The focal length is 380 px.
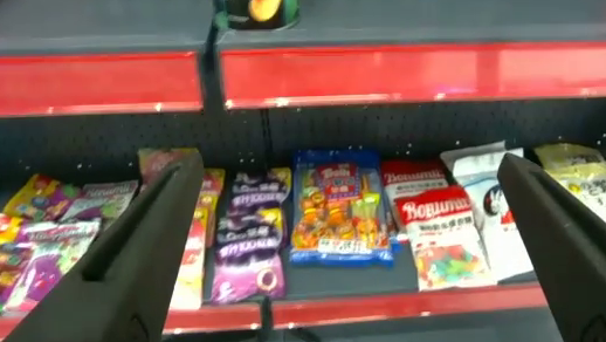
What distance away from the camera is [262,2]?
0.266 m

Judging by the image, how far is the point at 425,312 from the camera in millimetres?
574

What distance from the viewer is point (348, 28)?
28.5 cm

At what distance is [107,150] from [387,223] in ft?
1.700

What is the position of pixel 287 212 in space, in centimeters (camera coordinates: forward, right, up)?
(65.9, -2.8, -7.2)

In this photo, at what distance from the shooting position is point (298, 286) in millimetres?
569

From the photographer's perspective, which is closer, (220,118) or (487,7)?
(487,7)

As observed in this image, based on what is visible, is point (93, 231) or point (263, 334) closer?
point (93, 231)

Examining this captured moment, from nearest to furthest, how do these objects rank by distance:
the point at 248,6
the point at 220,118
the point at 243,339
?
the point at 248,6 < the point at 220,118 < the point at 243,339

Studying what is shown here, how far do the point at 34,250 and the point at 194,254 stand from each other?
0.251 meters

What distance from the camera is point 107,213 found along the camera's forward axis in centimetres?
67.0

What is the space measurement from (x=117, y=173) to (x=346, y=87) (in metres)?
0.619

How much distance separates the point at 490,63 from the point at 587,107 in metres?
0.582

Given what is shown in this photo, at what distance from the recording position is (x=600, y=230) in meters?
0.086

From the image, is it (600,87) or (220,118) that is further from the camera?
(220,118)

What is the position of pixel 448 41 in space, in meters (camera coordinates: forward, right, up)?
(0.272, 0.104, 0.092)

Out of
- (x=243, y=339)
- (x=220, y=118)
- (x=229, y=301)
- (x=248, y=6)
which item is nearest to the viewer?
(x=248, y=6)

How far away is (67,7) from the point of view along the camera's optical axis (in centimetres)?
32.0

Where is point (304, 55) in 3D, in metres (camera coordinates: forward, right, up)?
(0.270, 0.001, 0.080)

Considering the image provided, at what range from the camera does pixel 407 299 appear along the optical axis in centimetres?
56.3

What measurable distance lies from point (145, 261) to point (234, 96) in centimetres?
20.2

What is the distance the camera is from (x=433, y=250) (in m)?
0.585

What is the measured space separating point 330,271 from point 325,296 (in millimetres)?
41
